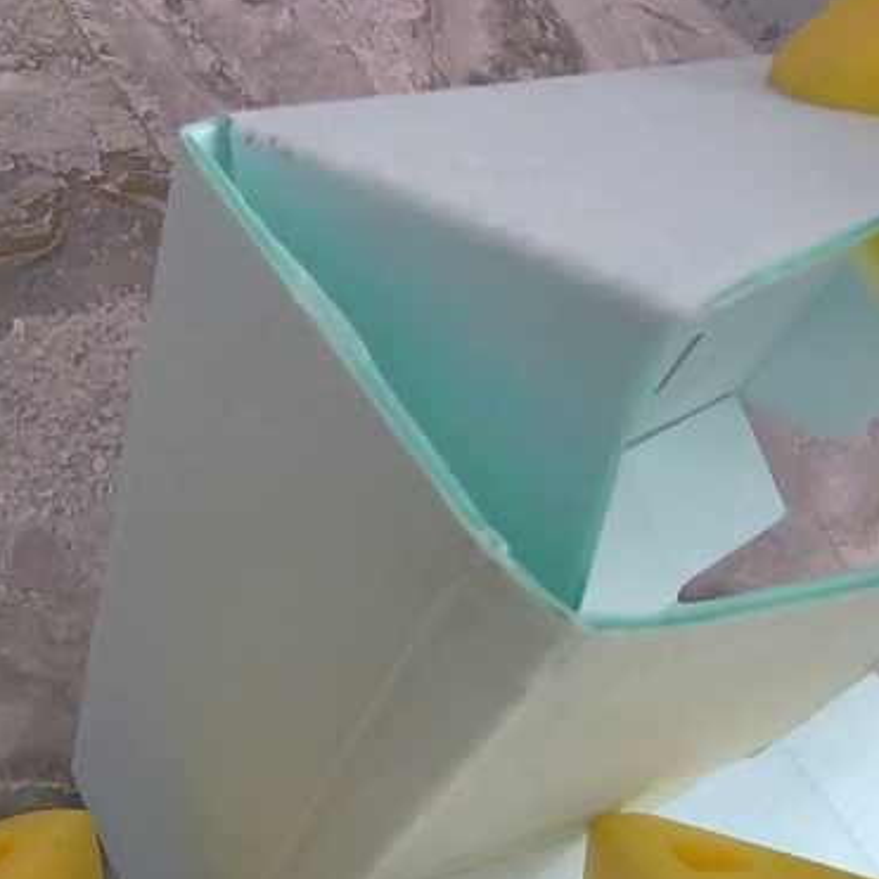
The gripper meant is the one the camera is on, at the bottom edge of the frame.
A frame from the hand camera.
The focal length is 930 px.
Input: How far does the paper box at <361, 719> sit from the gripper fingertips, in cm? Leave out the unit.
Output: 3.4
